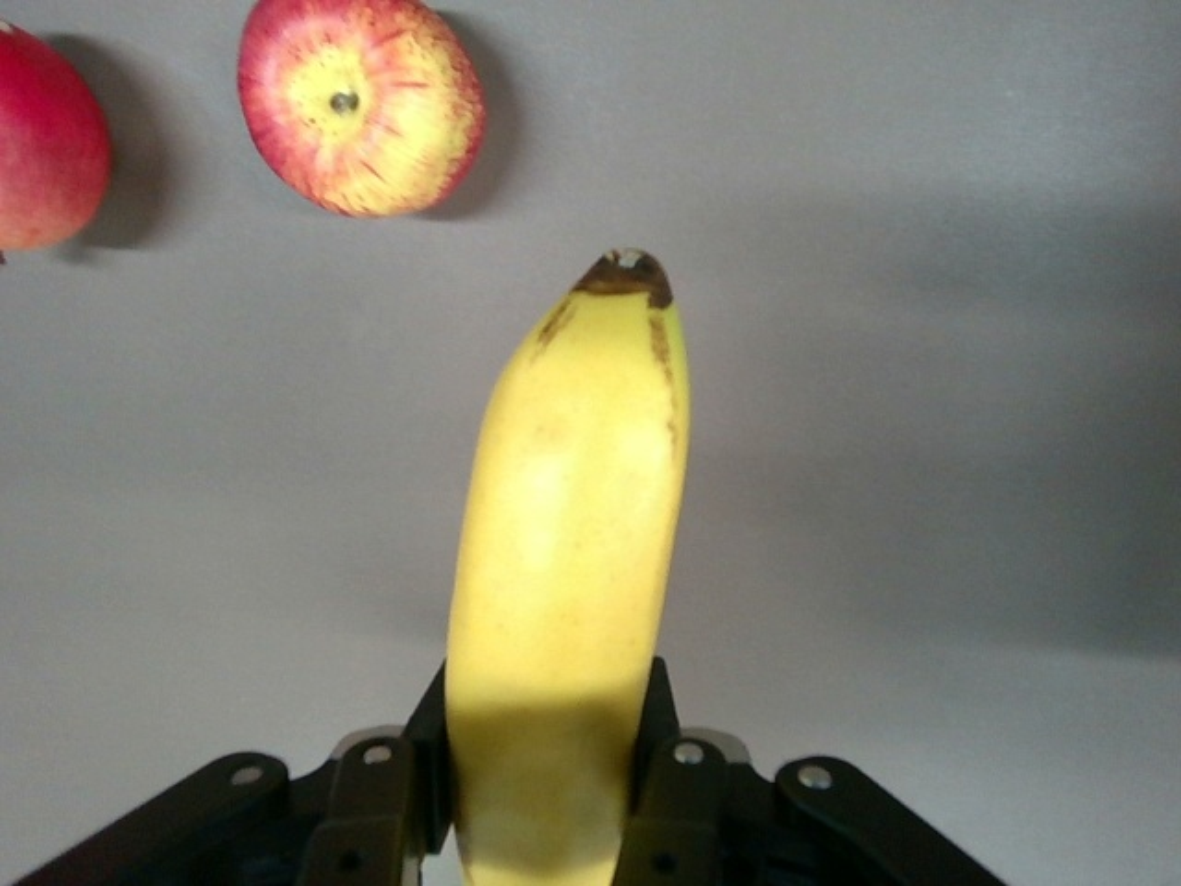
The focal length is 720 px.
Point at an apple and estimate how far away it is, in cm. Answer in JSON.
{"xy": [358, 91], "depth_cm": 21.4}
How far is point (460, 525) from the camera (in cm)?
33.6
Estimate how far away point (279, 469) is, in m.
0.334
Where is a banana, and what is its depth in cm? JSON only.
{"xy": [572, 512], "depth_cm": 11.0}
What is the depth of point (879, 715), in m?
0.351
